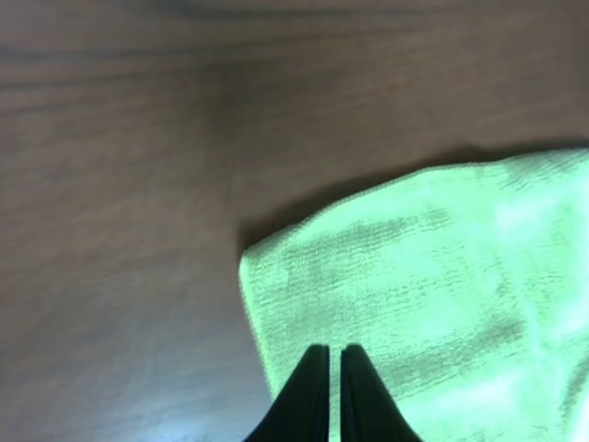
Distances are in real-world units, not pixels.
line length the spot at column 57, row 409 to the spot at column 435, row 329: 20.0 centimetres
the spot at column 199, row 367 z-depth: 21.1 centimetres
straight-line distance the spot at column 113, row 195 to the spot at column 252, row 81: 9.4 centimetres
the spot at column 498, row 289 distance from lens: 23.4 centimetres
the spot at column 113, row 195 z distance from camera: 21.0 centimetres
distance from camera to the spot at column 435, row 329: 22.8 centimetres
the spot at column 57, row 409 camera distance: 20.2 centimetres
